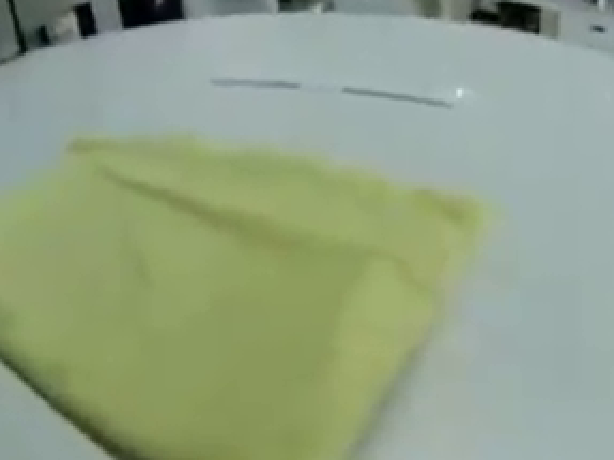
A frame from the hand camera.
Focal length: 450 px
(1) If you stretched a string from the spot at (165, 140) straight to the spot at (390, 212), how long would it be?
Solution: Around 21.1 centimetres.
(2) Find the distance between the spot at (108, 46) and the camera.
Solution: Around 100.0 centimetres.
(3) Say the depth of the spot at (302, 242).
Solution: Around 20.5 centimetres.
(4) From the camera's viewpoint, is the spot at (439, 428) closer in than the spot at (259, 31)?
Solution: Yes.
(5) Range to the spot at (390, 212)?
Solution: Around 25.0 centimetres.
